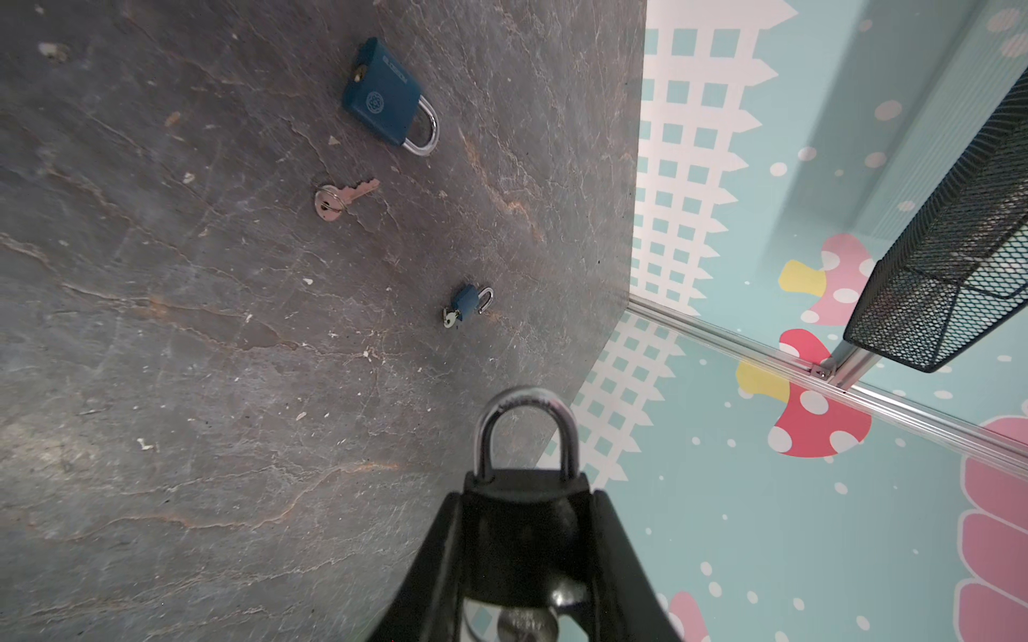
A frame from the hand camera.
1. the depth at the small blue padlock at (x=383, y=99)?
0.199 metres
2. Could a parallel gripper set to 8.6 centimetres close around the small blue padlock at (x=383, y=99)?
Yes
